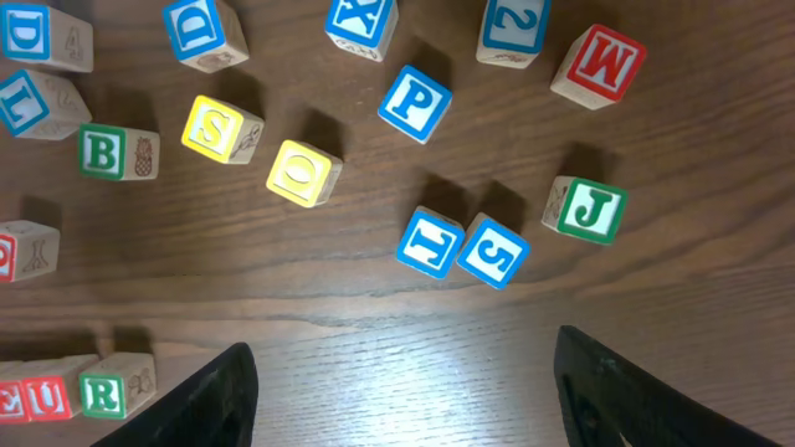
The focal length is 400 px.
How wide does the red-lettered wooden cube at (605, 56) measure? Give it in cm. 3.4 centimeters
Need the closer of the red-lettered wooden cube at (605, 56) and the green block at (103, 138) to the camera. The red-lettered wooden cube
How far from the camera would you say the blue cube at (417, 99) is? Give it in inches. 8.3 inches
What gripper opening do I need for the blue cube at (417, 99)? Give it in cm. 3.0 centimeters
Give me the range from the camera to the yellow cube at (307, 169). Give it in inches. 8.7 inches
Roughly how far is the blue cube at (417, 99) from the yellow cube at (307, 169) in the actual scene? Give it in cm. 7.0 centimeters
